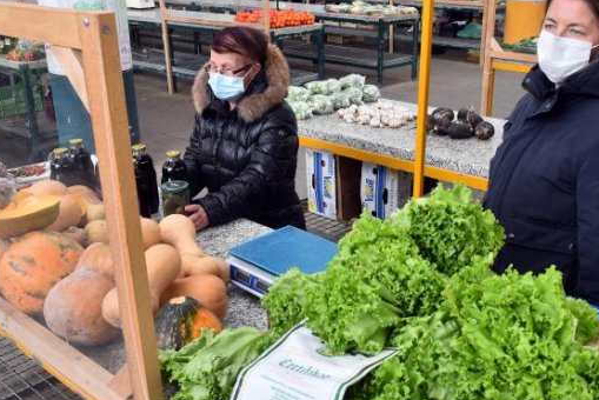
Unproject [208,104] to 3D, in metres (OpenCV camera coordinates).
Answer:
(-0.44, -0.46, 3.41)

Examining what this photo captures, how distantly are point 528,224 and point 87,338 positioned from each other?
148 cm

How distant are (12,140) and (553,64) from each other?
1.86m

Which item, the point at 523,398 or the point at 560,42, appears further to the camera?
the point at 560,42

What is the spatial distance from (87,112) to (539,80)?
5.35ft

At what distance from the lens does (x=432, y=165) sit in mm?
4183

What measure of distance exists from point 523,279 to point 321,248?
1.10m

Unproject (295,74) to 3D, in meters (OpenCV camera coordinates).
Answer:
(-0.05, -2.16, 12.02)

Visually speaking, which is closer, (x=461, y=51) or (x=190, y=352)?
(x=190, y=352)

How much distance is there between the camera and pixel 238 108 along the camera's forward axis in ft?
10.7

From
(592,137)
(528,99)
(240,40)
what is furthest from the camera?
(240,40)

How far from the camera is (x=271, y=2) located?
13538mm

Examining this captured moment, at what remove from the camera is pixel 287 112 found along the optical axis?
3.30 m

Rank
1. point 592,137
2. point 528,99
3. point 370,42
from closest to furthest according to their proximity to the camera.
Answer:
point 592,137
point 528,99
point 370,42

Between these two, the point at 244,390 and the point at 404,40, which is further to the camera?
the point at 404,40

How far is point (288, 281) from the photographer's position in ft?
5.32

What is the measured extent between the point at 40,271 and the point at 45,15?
0.76 m

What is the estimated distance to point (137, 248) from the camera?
1.42 m

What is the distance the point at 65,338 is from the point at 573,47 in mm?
1805

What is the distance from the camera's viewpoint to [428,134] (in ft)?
15.2

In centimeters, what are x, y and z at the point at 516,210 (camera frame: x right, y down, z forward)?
(77, 3, 237)

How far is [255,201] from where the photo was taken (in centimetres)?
322

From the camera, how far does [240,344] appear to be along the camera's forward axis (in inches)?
60.5
